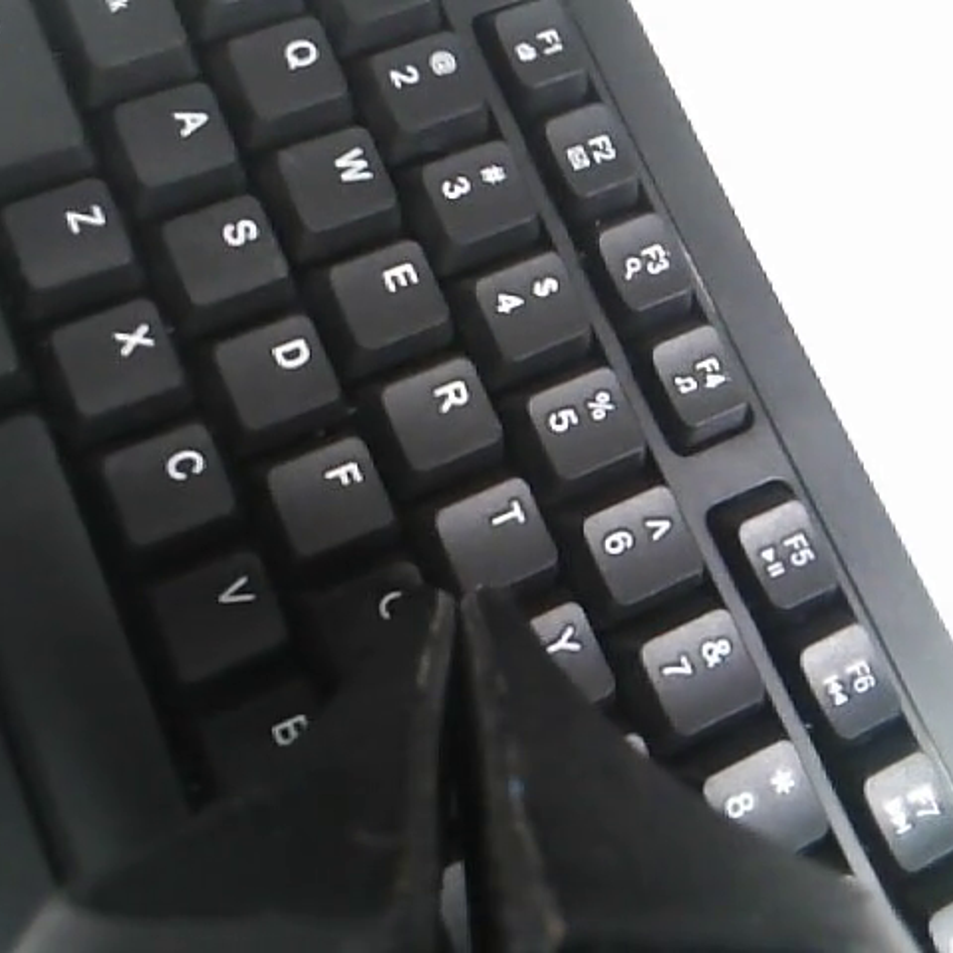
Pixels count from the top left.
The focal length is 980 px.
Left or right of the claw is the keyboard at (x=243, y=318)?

Left

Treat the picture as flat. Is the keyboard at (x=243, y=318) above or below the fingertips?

Above

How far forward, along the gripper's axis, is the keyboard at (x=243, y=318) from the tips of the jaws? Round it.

4 centimetres

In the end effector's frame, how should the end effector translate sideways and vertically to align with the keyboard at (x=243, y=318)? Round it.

3 centimetres left, then 4 centimetres up

